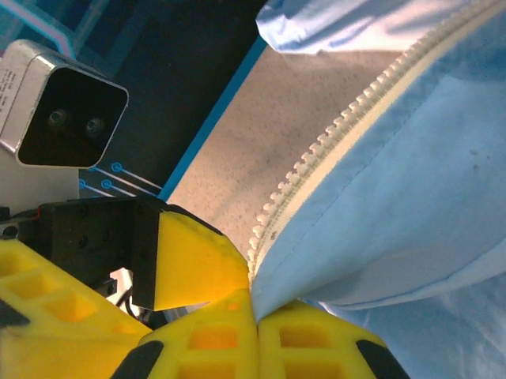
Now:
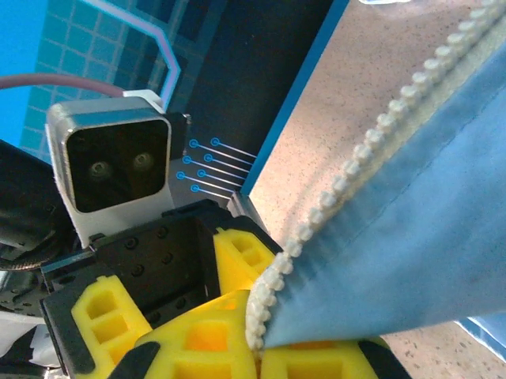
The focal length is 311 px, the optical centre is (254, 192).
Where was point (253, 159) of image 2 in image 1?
[158, 191]
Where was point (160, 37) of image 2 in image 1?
[63, 43]
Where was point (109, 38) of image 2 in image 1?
out of view
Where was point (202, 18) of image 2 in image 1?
[116, 36]
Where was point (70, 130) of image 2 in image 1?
moved
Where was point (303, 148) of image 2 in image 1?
[211, 180]
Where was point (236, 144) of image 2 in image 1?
[141, 173]
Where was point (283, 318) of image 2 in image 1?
moved
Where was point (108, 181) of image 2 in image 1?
moved
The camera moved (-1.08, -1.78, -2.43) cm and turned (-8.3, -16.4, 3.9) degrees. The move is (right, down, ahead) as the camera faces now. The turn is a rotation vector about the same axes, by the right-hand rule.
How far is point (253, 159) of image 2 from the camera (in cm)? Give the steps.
Match in image 1: (158, 191)
Lens distortion: small
Corrected for the turn = (158, 191) rotated by (8.3, 16.4, -3.9) degrees = (248, 150)
Shift in y = 150 - 159 = -9 px, too small to triangulate
Depth by eye ~ 67.4 cm
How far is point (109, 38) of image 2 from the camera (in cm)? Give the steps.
Match in image 1: out of view, so can't triangulate
Depth by eye ~ 49.9 cm
